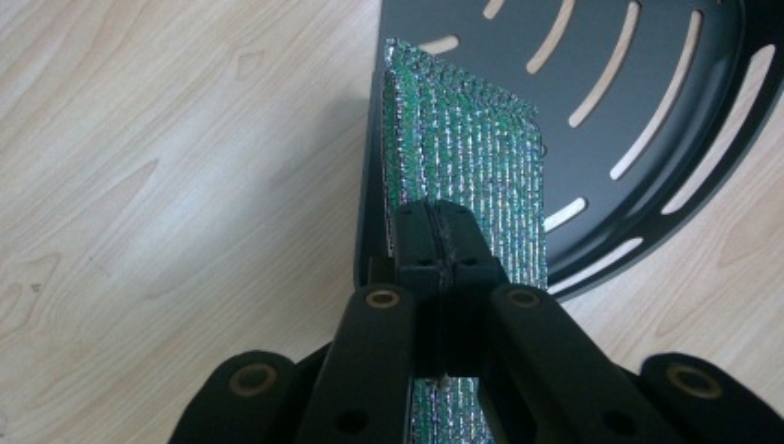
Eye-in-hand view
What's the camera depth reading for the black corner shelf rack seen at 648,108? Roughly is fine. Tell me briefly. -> Estimated at 24 centimeters.
